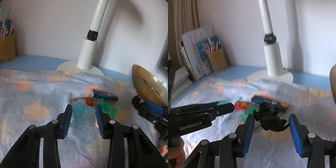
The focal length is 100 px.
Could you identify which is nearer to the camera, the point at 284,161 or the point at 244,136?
the point at 244,136

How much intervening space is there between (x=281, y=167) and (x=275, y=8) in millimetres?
423

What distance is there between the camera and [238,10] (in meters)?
0.376

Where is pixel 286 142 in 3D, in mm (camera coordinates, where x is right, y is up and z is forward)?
(54, -97, 137)

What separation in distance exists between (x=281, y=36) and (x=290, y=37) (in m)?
0.034

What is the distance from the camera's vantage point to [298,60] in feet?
1.042

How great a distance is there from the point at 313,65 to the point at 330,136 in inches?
9.53

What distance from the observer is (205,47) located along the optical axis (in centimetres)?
53.8

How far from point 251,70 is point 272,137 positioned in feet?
1.100

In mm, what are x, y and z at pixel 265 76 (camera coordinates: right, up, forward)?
(42, 26, 327)

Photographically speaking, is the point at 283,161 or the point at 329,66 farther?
the point at 329,66

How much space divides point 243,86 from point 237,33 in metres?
0.310

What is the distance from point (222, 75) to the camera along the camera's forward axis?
0.496 metres

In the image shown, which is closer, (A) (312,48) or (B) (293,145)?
(B) (293,145)

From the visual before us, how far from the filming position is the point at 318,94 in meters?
0.201

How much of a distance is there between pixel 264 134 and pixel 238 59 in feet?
1.485

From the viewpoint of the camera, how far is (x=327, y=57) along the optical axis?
0.236 meters

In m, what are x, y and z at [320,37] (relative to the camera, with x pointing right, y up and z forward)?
(0.196, 0.145, 0.222)

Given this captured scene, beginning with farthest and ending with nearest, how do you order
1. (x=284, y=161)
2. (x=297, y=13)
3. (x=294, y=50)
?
(x=294, y=50) > (x=297, y=13) > (x=284, y=161)

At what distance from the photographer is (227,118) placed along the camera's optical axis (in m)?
0.227

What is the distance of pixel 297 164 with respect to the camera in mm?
99

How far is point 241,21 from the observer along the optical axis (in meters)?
0.403

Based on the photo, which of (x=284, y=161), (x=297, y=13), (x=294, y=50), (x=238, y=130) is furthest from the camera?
(x=294, y=50)
